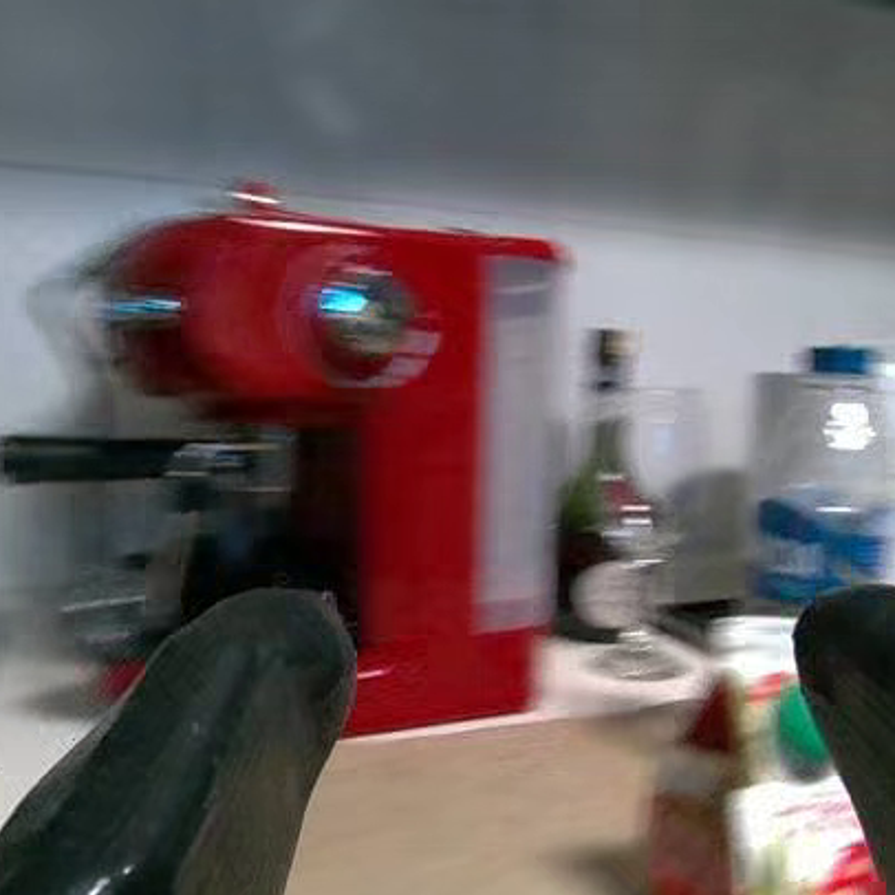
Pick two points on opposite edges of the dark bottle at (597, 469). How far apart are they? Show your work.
True size ~ 23.5 cm
Opposite edges: (590, 640), (603, 330)
Size in pixels = sqrt((603 - 590)**2 + (640 - 330)**2) = 310 px
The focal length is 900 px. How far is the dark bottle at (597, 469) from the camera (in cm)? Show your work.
Depth = focal length * true size / size in pixels = 900 * 23.5 / 310 = 68.2 cm
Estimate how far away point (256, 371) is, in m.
0.44
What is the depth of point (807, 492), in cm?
38.8
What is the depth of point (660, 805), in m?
0.32
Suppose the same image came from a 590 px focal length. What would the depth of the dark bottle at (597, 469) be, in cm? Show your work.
Depth = focal length * true size / size in pixels = 590 * 23.5 / 310 = 44.7 cm
